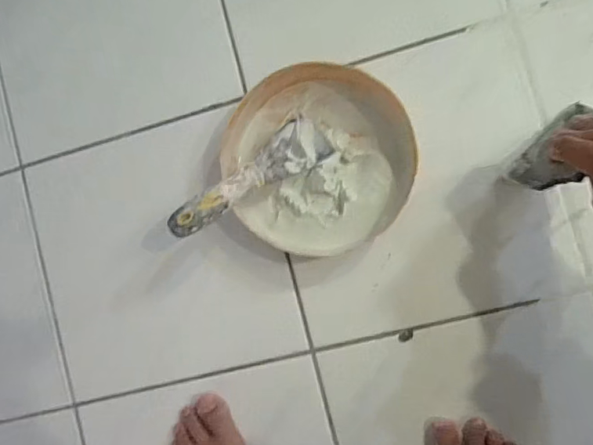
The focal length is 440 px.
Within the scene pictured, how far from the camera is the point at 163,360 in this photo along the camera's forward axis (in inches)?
20.33

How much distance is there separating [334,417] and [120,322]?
274mm

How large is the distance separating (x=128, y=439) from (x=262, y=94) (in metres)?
0.425

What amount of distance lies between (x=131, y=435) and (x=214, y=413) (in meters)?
0.112

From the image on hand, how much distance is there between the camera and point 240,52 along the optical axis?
0.509 metres

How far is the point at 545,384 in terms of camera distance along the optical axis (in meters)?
0.455

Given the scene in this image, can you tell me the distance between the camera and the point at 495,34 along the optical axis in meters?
0.471

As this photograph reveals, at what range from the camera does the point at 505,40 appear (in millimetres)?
468

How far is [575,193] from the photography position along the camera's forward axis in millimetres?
455

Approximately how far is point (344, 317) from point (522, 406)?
8.05 inches

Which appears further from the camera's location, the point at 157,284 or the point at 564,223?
the point at 157,284

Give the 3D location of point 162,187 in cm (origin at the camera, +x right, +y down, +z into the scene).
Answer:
(-15.5, -4.0, 50.8)

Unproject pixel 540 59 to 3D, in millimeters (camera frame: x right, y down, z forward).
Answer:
(259, -172, 465)

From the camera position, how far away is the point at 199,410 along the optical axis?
48.9 centimetres

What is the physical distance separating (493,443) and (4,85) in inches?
27.50

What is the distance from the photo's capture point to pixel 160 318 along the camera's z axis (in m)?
0.520

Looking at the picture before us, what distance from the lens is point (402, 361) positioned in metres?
0.480

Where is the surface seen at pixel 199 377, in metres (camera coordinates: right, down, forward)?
(-0.113, 0.181, 0.512)

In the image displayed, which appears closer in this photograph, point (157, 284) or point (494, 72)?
point (494, 72)

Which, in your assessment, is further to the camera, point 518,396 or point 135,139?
point 135,139

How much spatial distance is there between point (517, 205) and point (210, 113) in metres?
0.350
